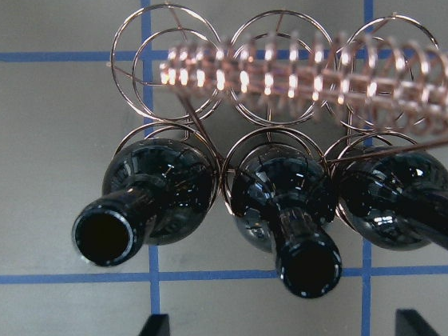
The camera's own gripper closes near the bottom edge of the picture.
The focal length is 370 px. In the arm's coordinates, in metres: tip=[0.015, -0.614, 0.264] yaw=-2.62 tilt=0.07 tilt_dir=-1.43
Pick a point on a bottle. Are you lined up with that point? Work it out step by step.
Bottle: pixel (159, 181)
Spot straight below the gripper: (258, 229)
Error right in the image ≈ -0.061 m
Error up in the image ≈ 0.060 m
Image right, in the arm's axes = (cos(yaw), sin(yaw)) = (cos(-2.62), sin(-2.62)) = (-0.867, -0.498)
Image up, in the arm's axes = (-sin(yaw), cos(yaw)) = (0.498, -0.867)
Move = error right × image right + error up × image up = -0.061 × (-0.867, -0.498) + 0.060 × (0.498, -0.867) = (0.083, -0.022) m
New position = tip + move = (0.015, -0.614) + (0.083, -0.022) = (0.098, -0.636) m
Distance to move = √(0.083² + (-0.022)²) = 0.086 m
Lined up (within 0.02 m)? 0.086 ≥ 0.02, so no
